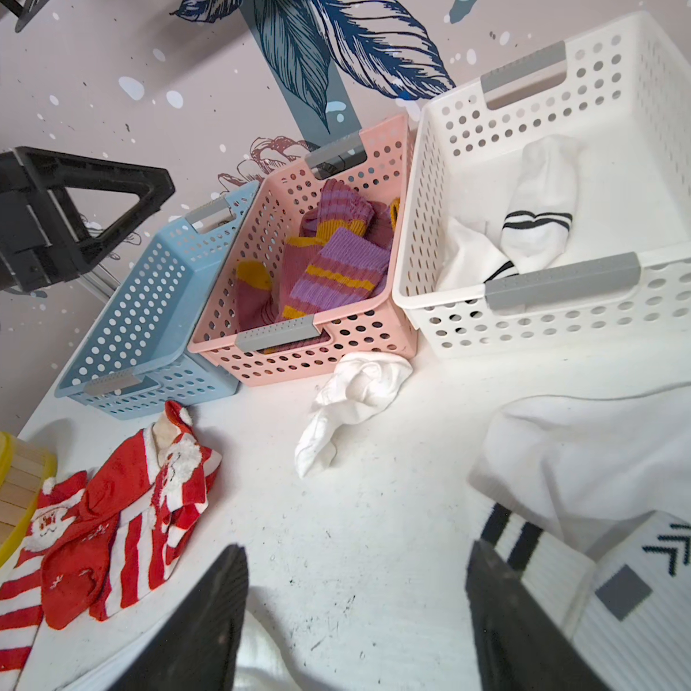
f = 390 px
Which direction, right or left, do you sweep the white sock near column 538, row 221 to get it closer to the gripper, as the camera sees it? Answer: left
Dragging the white basket near column 683, row 214 to the right in the image: away from the centre or toward the centre? Answer: away from the centre
